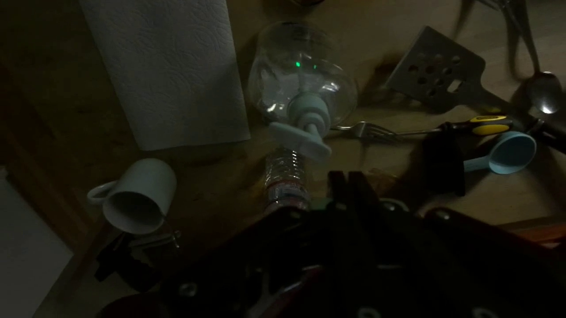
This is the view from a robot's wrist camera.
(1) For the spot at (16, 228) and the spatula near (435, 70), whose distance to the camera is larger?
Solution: That's the spot at (16, 228).
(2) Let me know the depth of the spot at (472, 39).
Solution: Depth: 42.7 centimetres.
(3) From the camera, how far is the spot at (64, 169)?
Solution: Looks like 159.3 centimetres.
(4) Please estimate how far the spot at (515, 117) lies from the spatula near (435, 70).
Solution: 16.4 centimetres or so.
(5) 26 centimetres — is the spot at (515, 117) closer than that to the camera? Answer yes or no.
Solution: No.
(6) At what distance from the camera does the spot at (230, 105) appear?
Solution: The depth is 46.4 centimetres.
